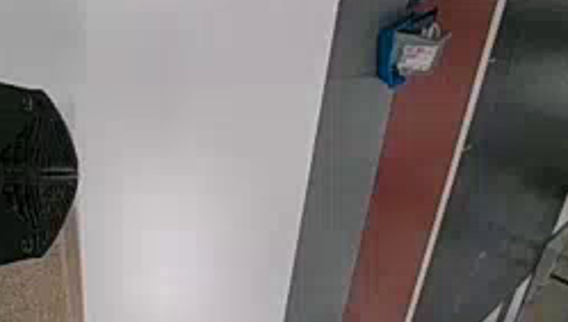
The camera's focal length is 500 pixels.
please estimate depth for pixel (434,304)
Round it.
377 cm

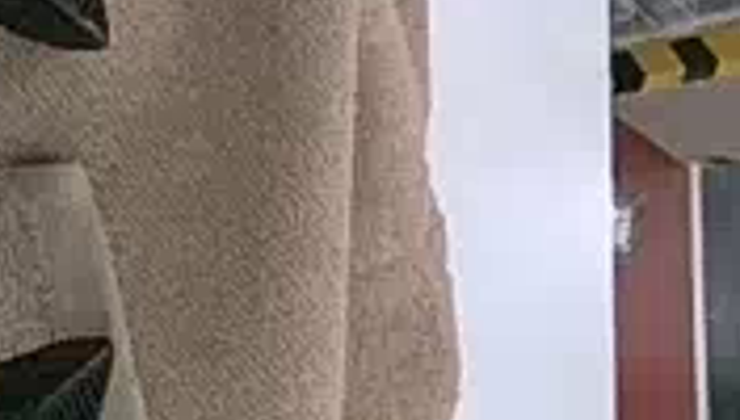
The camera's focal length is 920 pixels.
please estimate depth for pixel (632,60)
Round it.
231 cm

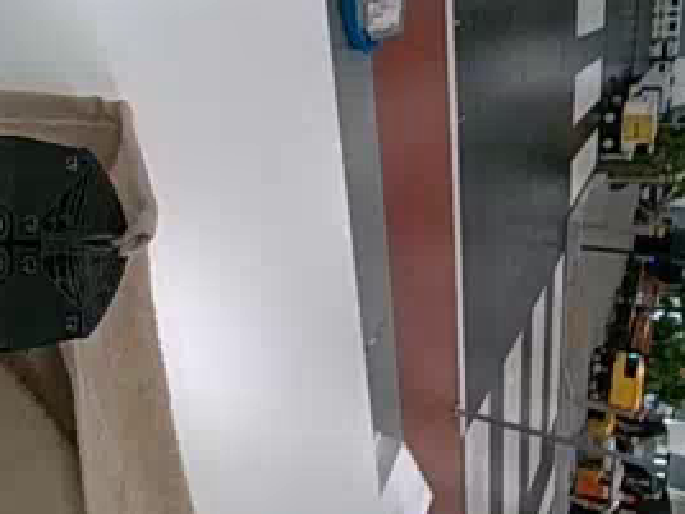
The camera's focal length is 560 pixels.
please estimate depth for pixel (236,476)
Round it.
48 cm

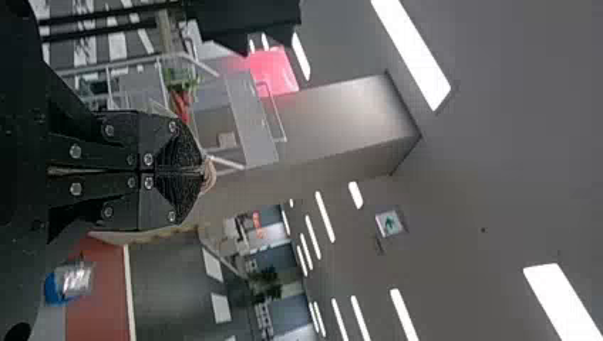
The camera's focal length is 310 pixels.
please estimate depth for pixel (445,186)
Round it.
244 cm

